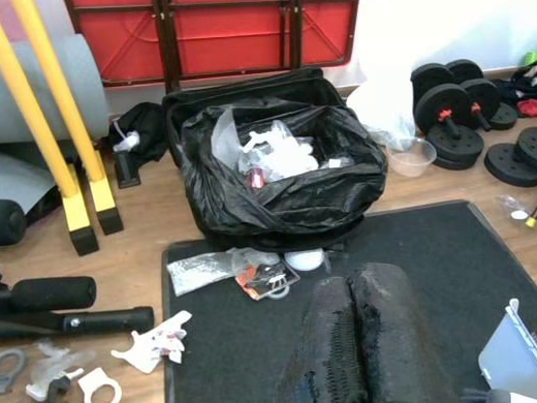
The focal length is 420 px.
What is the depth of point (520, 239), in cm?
114.2
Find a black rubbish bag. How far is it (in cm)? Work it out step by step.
Position in the image: (305, 211)
Edge pixels: (183, 174), (385, 174)
Apparent size = 385 - 183 = 202 px
Physical size ≈ 45.7 cm
Distance = focal length * physical size / apparent size = 420 * 45.7 / 202 = 95.0 cm
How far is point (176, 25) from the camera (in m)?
1.130
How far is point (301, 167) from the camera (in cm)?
100.3
